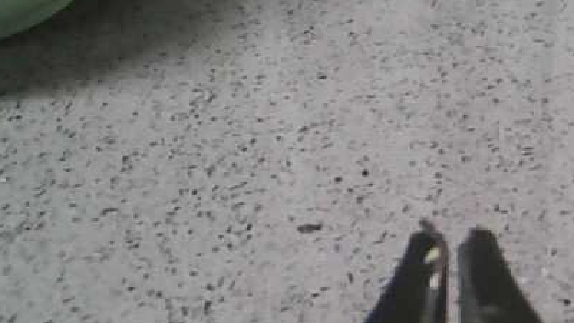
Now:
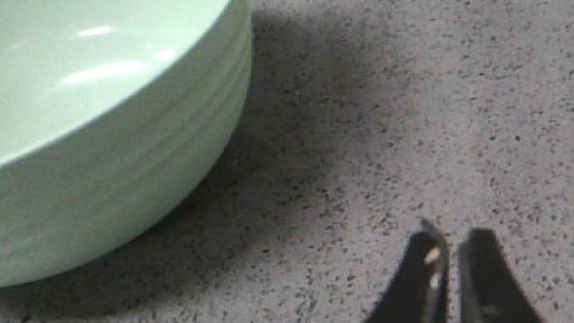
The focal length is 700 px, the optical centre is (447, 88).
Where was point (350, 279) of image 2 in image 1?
[260, 78]
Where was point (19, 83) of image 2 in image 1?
out of view
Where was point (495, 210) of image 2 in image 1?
[435, 25]
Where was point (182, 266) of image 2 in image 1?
[62, 64]
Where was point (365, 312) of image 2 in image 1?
[273, 105]
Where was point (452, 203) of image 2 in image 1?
[387, 19]
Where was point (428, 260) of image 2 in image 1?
on the gripper
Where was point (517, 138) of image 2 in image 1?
out of view
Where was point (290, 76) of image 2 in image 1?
out of view
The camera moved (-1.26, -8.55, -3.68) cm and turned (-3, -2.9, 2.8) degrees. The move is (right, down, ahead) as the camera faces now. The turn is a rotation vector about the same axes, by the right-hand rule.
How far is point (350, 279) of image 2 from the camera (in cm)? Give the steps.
Same point in image 1: (260, 78)
Lens distortion: small
Corrected for the turn = (260, 78) rotated by (3, 2.9, -2.8) degrees = (296, 50)
Shift in y = 50 - 279 = -229 px
Pixels from centre = 50 - 88 = -38 px
Depth = (focal length * move down - pixels from centre * move ahead) / shift = (700 * (-8.55) - (-38) * (-3.68)) / (-229) = (-5985 - 139.84) / (-229) = -6124.84 / (-229) = 26.7 cm
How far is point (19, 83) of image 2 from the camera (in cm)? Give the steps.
Same point in image 1: out of view, so can't triangulate
Depth ~ 34.7 cm
